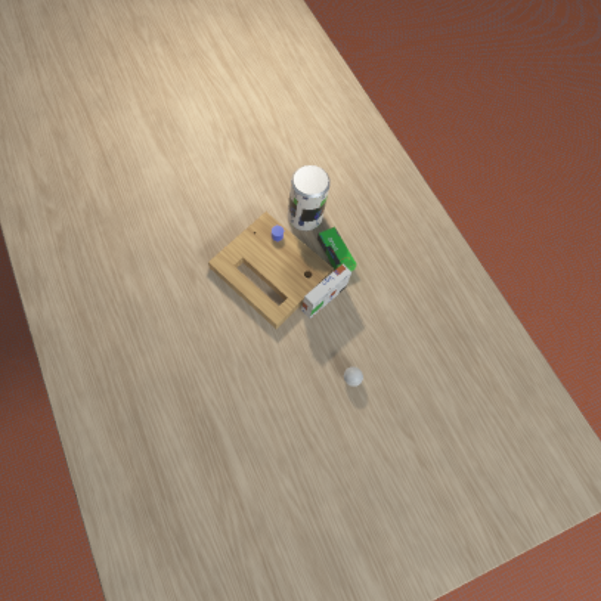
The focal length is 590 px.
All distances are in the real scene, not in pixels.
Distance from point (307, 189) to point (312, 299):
7 inches
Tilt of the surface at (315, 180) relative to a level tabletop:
0 deg
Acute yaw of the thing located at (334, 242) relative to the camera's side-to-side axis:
64 deg
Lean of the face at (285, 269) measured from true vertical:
90 deg
